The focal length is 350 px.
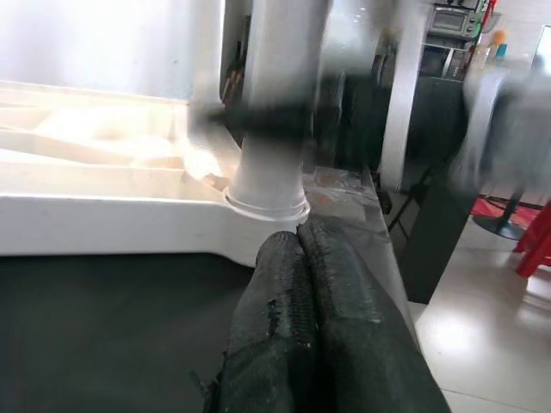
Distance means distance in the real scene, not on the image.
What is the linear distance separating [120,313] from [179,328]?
1.35 inches

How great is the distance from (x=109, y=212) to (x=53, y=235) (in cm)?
3.5

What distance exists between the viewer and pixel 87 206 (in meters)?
0.20

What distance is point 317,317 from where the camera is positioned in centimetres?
6.3

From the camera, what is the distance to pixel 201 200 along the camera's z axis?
216mm

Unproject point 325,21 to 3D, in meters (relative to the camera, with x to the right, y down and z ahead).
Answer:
(0.024, -0.098, 0.183)

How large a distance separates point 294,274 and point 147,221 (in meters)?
0.16

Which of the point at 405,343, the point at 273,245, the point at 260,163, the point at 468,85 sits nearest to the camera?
the point at 405,343

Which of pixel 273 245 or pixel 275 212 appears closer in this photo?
pixel 273 245

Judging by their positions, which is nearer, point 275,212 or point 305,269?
point 305,269

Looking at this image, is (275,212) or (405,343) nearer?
(405,343)

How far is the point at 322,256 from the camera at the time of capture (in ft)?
0.24

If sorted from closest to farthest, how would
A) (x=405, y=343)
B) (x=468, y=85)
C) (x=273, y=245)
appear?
(x=405, y=343)
(x=273, y=245)
(x=468, y=85)

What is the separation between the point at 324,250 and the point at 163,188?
199 mm

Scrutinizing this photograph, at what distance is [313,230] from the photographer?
0.277 feet

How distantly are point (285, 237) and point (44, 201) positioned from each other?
168 mm

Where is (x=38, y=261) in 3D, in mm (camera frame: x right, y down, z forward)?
(-147, 32, 214)

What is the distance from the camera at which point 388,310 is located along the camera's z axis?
0.06 meters

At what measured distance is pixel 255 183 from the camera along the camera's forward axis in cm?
22.2

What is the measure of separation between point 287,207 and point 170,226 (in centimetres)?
7.2

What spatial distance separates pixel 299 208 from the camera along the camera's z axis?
0.22 m

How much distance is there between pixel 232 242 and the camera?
226mm

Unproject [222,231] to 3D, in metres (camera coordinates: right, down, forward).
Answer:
(-0.036, 0.015, 0.222)
